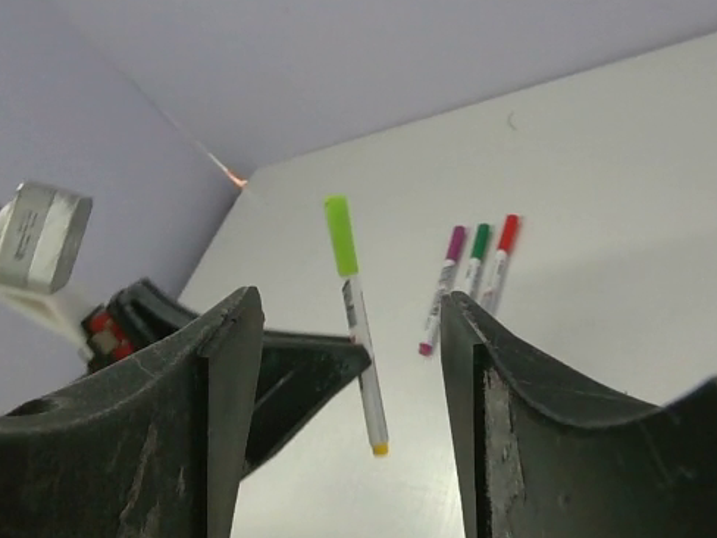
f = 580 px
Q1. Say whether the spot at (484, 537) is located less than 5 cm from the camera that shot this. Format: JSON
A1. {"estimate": false}

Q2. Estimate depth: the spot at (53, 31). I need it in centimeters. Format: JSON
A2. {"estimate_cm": 78.1}

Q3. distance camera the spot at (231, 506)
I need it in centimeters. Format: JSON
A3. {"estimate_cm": 13.1}

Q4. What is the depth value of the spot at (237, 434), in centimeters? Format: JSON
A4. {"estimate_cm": 13.5}

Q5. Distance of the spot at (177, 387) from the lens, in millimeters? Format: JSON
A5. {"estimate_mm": 95}

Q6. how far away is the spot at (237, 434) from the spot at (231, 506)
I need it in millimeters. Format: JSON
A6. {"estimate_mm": 15}

